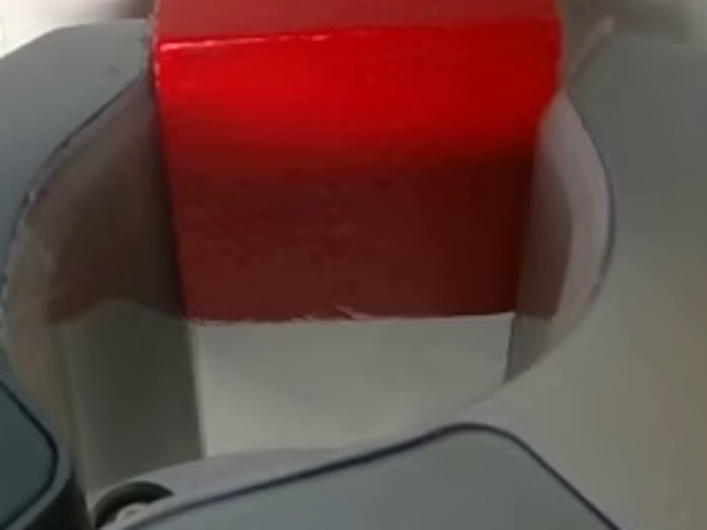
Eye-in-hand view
Q: Need the closer of the surface at [205, 294] and the surface at [705, 194] to the camera.
A: surface at [705, 194]
Q: Need the closer of the surface at [202, 44] and the surface at [229, 417] to the camera.
A: surface at [202, 44]
Q: Need the closer of the red cube at [352, 91] and the surface at [248, 390] to the camera.
A: red cube at [352, 91]
Q: Need the closer of the surface at [188, 525] and the surface at [363, 425] to the camera.
A: surface at [188, 525]
Q: Give me the direct distance from the red cube at [352, 91] to the surface at [248, 390]. Measure in centimetres. Digits only.
A: 9.8
